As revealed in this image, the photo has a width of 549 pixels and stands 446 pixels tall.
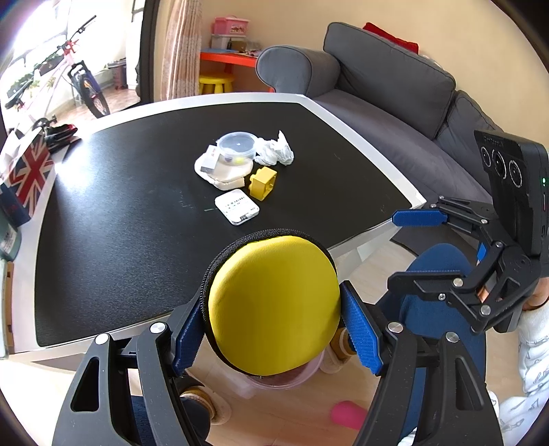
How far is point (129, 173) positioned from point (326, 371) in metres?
0.691

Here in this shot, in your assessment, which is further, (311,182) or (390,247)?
(390,247)

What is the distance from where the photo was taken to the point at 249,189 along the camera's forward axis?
273 mm

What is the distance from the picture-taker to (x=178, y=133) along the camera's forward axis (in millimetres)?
337

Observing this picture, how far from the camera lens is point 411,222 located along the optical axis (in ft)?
0.602

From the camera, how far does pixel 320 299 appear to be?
98 mm

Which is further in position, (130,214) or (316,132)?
(316,132)

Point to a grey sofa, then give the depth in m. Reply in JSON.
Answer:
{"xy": [394, 96], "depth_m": 0.821}

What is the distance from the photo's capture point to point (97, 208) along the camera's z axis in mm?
208

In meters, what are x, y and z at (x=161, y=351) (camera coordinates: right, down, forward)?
(-0.044, 0.045, 0.062)

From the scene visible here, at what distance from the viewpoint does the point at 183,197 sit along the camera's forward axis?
25.0 centimetres

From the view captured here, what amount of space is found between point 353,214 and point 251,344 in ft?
0.857

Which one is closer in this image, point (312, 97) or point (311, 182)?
point (311, 182)

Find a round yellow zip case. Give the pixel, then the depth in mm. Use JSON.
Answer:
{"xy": [272, 305], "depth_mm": 88}

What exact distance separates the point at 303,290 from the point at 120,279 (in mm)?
191

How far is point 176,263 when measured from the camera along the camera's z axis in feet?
0.649

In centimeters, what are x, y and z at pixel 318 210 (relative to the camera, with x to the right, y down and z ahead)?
(5.7, -3.1, 28.6)

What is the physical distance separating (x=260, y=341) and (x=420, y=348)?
0.231ft

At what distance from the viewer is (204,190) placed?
26.3cm
